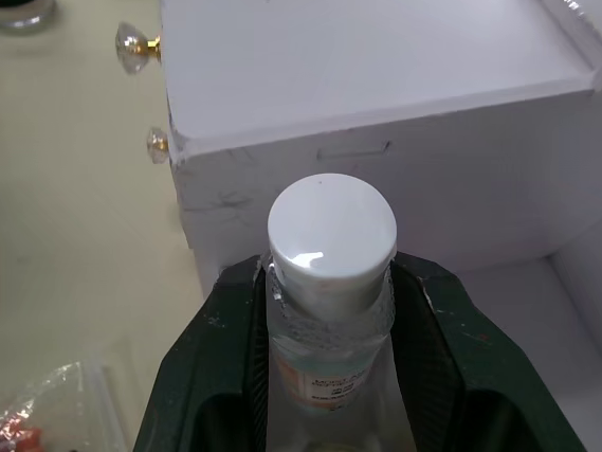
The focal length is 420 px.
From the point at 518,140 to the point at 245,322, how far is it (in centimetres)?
9.9

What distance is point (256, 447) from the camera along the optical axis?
2.46 inches

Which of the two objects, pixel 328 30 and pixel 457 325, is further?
pixel 328 30

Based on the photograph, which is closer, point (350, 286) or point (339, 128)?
point (350, 286)

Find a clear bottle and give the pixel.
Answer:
[332, 233]

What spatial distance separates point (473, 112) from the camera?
10.7 cm

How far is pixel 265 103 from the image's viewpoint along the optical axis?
0.10 m

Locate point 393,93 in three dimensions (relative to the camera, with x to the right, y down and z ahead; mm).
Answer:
(24, -34, 107)

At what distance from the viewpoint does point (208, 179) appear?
10.4 centimetres

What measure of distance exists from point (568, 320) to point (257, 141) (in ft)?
0.59

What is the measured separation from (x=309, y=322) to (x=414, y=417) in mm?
25

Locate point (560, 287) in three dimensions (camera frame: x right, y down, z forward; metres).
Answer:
(0.125, 0.030, 0.202)

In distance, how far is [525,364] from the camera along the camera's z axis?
0.06 metres

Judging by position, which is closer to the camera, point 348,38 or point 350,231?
point 350,231

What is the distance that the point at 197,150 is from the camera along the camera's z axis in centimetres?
9.6

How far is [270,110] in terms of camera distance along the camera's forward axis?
0.10 meters

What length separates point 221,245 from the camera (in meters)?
0.13
